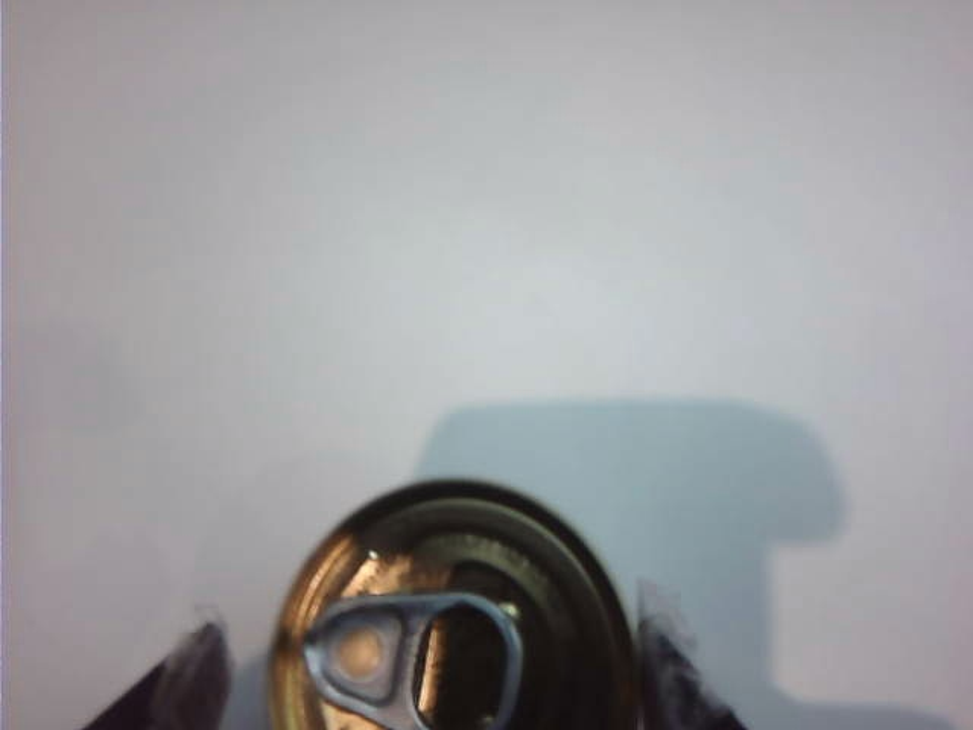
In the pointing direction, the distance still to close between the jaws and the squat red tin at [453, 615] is 0.006 meters.
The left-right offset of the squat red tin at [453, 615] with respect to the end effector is 0.003 meters right.
